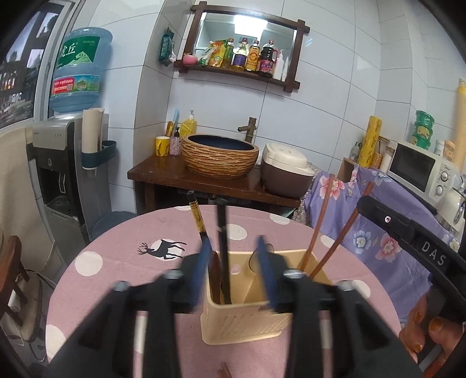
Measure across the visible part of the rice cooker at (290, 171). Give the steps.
Actual size ≈ 23.0 cm
Edges: (260, 165), (313, 177)
Size in the image = √((313 - 260)² + (177 - 165)²) = 54 px
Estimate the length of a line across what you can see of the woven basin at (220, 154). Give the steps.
Actual size ≈ 34.5 cm
Edges: (181, 151), (255, 163)
Size in the image = √((255 - 181)² + (163 - 151)²) = 75 px
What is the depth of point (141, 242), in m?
0.365
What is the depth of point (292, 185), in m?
0.707
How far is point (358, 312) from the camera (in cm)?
5.3
